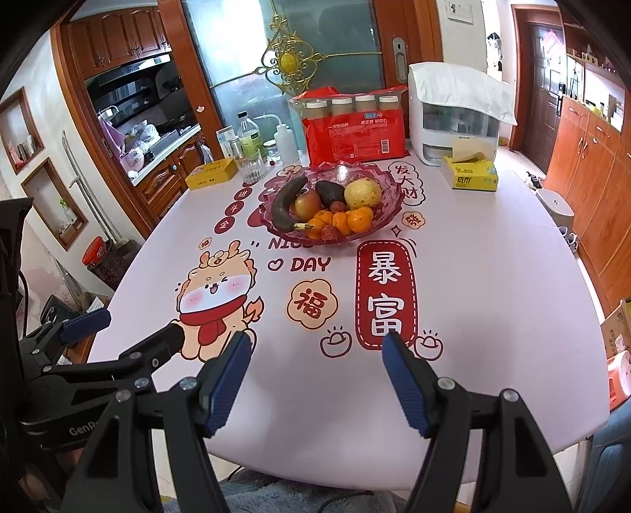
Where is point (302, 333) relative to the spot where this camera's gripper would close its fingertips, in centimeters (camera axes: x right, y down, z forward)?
(-2.2, 5.4, 21.8)

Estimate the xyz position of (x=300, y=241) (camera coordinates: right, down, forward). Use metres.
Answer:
(-0.024, -0.047, 0.372)

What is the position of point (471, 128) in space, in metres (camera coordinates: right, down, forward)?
(0.414, -0.380, 0.459)

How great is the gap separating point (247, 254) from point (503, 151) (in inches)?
37.49

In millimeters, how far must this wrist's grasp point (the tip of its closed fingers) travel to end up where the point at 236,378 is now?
54

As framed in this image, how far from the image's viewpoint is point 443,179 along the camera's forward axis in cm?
53.5

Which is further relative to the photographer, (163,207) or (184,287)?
(163,207)

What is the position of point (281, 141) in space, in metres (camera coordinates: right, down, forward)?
(-0.109, -0.402, 0.666)

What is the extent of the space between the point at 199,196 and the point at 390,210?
618 mm

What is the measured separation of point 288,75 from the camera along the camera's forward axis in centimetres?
58.7

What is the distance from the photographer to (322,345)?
331 millimetres

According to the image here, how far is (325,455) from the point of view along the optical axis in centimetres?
23.2

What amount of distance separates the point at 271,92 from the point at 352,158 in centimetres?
39.0

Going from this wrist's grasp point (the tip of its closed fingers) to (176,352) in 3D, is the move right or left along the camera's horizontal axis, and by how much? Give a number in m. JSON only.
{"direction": "left", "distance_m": 0.090}

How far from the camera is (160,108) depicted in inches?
64.46

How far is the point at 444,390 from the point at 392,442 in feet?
0.758

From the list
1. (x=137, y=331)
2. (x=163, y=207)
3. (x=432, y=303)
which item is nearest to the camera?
(x=432, y=303)

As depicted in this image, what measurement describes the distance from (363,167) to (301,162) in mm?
286

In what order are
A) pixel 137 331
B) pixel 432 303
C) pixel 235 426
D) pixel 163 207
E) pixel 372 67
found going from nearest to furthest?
pixel 235 426, pixel 432 303, pixel 137 331, pixel 372 67, pixel 163 207

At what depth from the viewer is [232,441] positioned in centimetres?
25.5

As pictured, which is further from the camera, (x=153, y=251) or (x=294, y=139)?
(x=294, y=139)

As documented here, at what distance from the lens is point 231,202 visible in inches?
24.69

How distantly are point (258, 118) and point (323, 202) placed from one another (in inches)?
15.51

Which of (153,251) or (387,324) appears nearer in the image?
(387,324)

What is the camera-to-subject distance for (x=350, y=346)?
1.056 ft

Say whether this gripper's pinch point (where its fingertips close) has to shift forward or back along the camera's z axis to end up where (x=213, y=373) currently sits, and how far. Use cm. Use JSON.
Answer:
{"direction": "back", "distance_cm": 4.8}

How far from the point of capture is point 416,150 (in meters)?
0.593
